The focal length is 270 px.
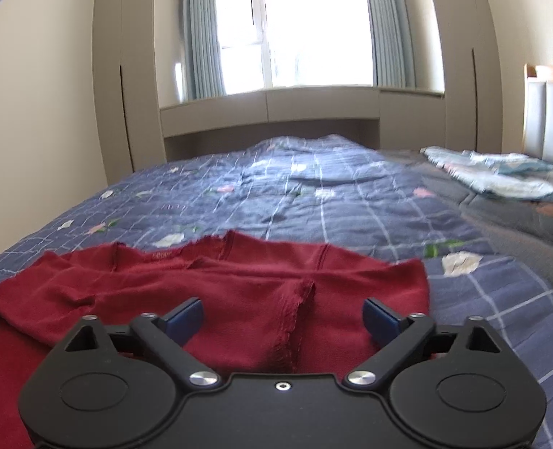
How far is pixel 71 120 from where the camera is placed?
1.279 metres

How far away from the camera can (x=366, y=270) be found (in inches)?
8.08

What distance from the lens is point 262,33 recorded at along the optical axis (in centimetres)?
184.1

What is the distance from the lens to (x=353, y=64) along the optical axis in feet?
5.917

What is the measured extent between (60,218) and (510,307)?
0.897 meters

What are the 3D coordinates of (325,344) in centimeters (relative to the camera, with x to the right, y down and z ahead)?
(2.8, 6.8, 14.1)

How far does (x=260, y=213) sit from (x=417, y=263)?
240 mm

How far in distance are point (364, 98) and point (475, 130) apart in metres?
0.841

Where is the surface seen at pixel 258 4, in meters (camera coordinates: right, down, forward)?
(-0.171, -1.896, 1.735)

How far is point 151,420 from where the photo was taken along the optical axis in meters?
0.038

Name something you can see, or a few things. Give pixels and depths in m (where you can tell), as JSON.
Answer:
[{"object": "light patterned cloth", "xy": [497, 175], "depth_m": 0.604}, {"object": "blue checked bedspread", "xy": [316, 196], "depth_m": 0.438}, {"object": "dark red knit garment", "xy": [222, 294], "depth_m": 0.188}, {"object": "padded headboard", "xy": [548, 117]}]

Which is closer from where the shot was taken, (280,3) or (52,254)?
(52,254)

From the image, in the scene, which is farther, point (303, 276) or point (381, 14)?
point (381, 14)

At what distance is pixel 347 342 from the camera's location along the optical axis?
138 millimetres

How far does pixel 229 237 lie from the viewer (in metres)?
0.300

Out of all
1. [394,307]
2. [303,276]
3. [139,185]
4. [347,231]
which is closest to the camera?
[394,307]

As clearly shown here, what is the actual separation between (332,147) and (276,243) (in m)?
0.696

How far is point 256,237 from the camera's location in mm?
296
